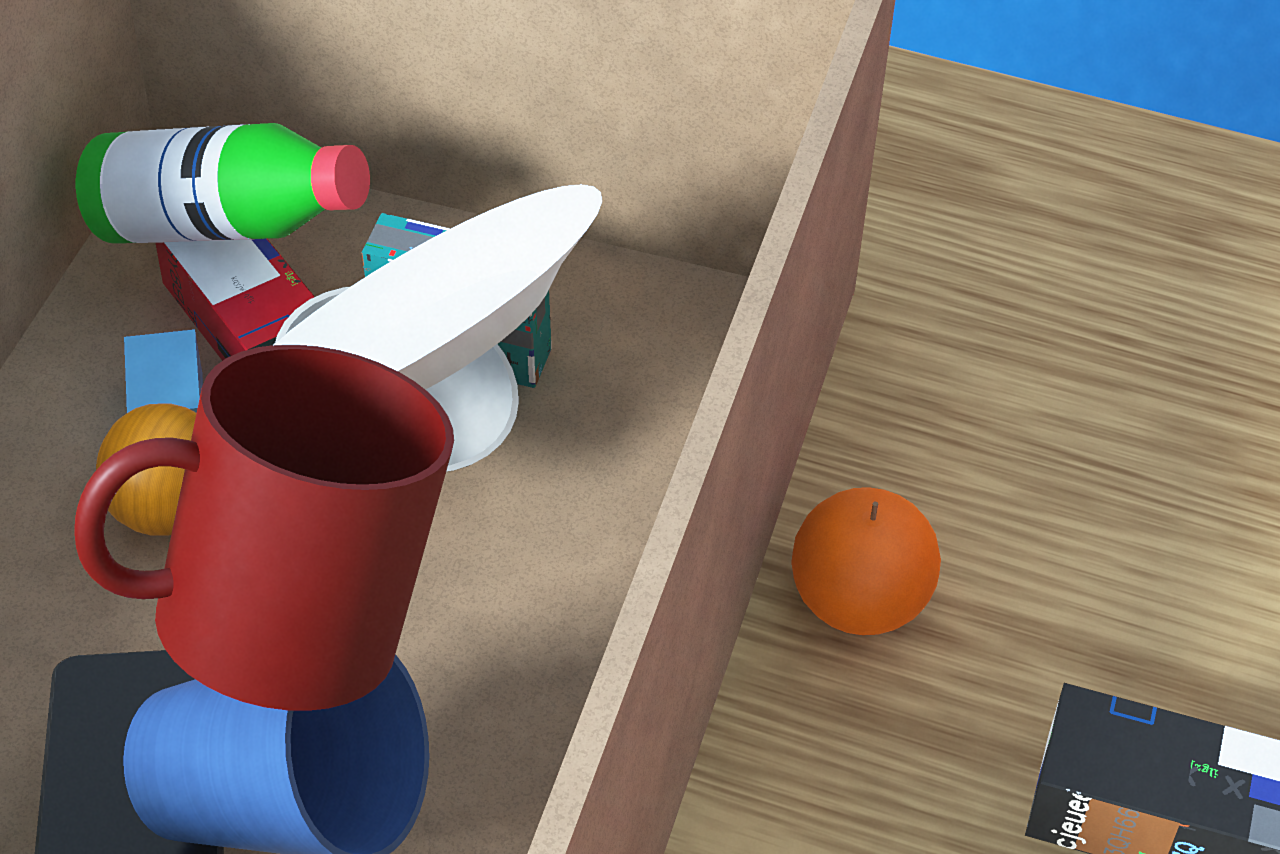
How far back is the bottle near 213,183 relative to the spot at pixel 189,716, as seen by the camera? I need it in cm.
21.7 cm

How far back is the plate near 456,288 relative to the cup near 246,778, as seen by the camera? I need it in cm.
19.9 cm

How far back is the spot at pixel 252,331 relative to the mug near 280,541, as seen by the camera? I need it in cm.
33.5 cm

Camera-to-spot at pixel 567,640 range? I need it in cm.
103.0 cm

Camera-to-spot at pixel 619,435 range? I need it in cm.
111.0 cm

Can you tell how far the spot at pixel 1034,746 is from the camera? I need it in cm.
100.3 cm

